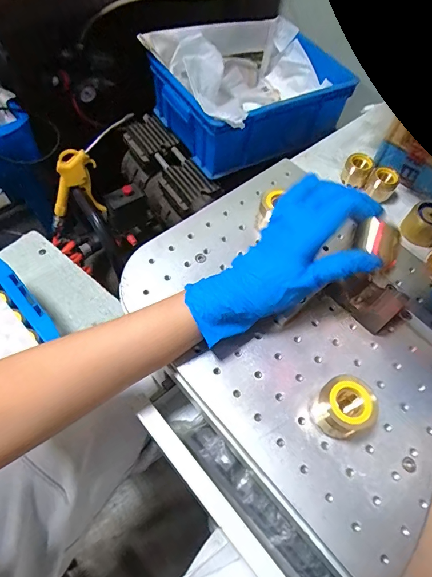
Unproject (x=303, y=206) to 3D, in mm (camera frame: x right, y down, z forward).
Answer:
(73, -69, 316)

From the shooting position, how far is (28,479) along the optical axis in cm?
35.3

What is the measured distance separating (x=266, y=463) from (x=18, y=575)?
27.2 centimetres

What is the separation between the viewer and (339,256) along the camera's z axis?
0.985ft

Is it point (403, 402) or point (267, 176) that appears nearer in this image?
point (403, 402)

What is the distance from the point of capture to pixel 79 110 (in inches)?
33.49

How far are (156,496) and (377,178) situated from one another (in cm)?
84.2

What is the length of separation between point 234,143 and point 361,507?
0.59m

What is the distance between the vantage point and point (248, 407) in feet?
1.01

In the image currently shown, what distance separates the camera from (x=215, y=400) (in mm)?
309

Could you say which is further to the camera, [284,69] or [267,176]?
[284,69]

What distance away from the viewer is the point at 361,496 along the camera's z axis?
281mm

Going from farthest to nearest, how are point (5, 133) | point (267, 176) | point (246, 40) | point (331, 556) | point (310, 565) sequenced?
point (246, 40)
point (5, 133)
point (267, 176)
point (310, 565)
point (331, 556)

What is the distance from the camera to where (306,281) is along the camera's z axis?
0.976 ft

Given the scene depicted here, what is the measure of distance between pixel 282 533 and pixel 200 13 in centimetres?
99.3

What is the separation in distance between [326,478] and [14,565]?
303 mm

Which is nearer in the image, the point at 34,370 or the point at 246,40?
the point at 34,370

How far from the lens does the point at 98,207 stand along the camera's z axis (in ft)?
2.49

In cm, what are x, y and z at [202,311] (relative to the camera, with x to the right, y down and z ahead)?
(-1.1, 1.8, 29.6)

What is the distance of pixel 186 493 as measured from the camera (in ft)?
2.93

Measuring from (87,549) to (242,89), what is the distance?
1.10 m

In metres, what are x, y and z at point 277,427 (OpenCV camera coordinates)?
(0.049, 0.110, 0.301)

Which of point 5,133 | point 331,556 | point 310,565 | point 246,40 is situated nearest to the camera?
point 331,556
